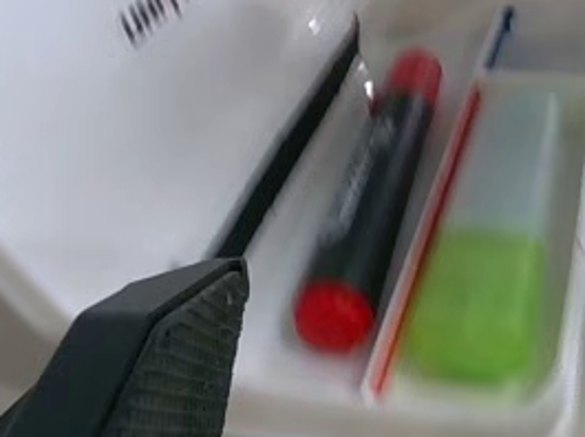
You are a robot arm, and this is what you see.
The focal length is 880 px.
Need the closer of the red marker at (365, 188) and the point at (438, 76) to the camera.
red marker at (365, 188)
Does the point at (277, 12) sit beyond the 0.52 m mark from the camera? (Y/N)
N
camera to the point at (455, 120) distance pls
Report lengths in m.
0.267
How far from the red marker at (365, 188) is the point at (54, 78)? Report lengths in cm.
7.7
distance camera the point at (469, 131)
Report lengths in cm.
23.8
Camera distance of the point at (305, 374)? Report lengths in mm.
190
